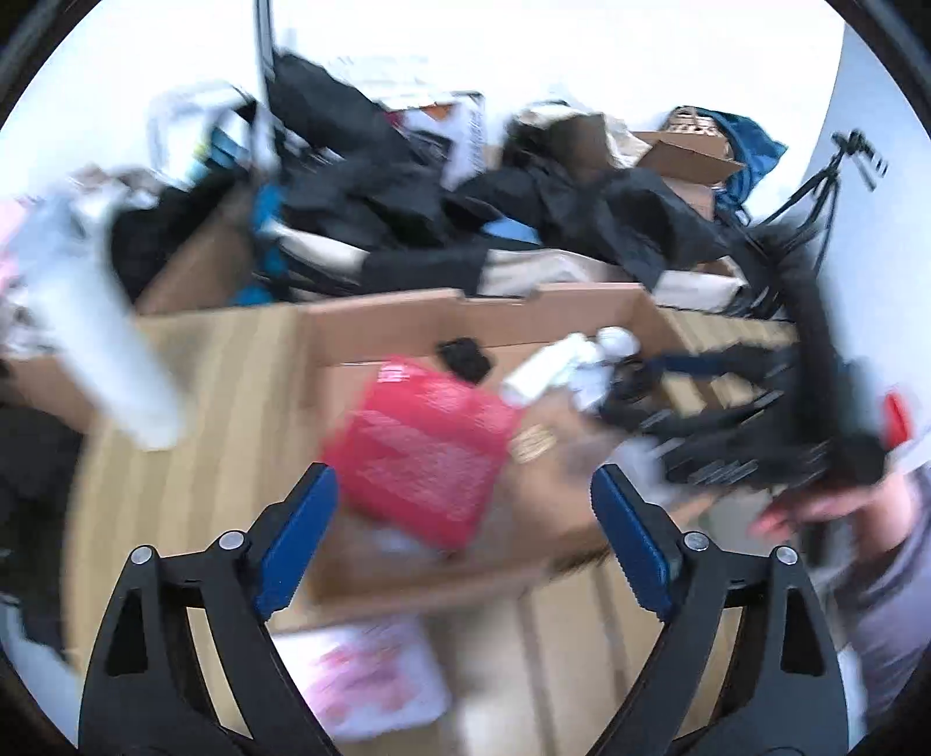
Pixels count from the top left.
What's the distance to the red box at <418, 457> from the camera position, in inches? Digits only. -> 8.3
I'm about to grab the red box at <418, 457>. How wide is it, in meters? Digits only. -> 0.099
